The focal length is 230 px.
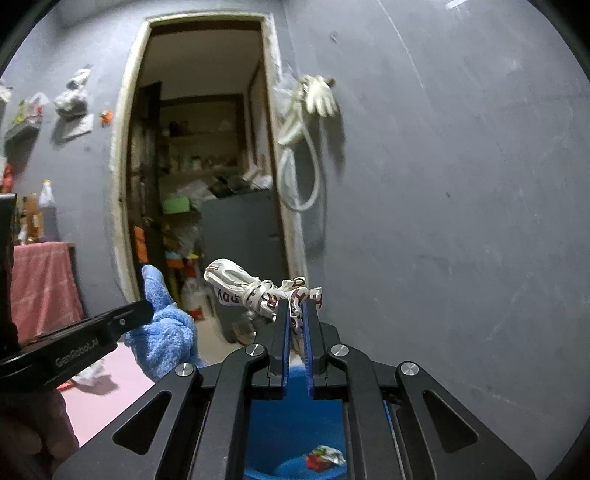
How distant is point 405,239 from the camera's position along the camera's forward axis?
1.774 feet

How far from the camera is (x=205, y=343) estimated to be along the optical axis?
4.122ft

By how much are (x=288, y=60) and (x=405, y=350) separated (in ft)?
4.405

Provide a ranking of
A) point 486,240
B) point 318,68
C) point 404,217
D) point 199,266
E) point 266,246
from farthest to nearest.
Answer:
point 199,266 → point 266,246 → point 318,68 → point 404,217 → point 486,240

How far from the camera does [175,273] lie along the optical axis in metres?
1.625

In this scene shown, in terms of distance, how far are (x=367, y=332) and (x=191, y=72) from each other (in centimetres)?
227.5

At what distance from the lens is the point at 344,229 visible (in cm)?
80.6

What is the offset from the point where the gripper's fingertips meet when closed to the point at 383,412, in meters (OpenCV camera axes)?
(0.023, 0.008, -0.084)

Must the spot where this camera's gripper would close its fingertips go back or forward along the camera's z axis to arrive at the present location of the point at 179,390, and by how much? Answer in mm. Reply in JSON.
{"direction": "back", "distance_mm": 76}

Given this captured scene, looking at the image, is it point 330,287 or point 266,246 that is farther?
point 266,246

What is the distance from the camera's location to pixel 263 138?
5.524 ft

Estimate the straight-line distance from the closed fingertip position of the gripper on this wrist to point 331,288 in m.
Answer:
0.851

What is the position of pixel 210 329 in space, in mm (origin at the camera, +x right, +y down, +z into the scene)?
(-582, 593, 1460)

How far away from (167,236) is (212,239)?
2.402ft

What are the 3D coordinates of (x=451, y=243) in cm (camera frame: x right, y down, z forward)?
(34.7, -0.6, 40.7)

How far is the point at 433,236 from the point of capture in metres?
0.454

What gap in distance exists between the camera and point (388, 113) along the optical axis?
19.59 inches

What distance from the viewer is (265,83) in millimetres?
917

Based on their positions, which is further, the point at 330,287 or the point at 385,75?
the point at 330,287

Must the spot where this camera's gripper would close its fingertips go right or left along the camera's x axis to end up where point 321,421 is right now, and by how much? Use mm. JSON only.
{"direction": "right", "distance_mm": 59}

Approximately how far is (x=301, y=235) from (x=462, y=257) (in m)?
0.656

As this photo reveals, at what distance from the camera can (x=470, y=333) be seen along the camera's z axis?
359 millimetres

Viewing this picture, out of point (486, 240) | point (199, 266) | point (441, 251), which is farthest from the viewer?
point (199, 266)

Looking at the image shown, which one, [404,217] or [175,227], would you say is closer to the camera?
[404,217]

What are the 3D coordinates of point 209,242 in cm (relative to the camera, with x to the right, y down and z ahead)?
(-44.6, -2.1, 116.3)

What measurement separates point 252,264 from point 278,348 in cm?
121.0

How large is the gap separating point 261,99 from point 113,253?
159.8 cm
